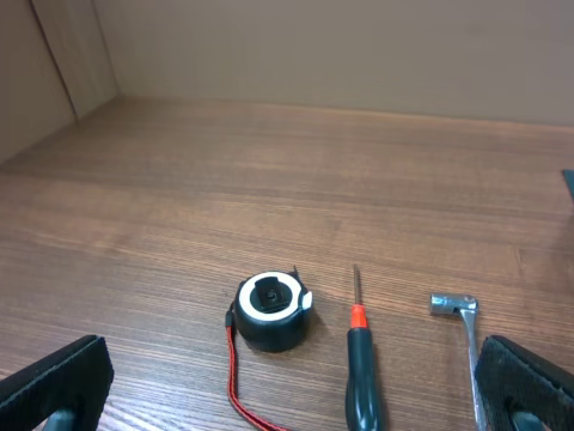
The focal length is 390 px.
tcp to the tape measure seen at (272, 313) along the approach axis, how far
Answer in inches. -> Close to 5.4 inches.
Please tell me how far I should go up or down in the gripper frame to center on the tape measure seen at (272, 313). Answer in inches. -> The gripper should go 4.0 inches down.
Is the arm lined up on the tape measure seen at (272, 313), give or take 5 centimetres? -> no
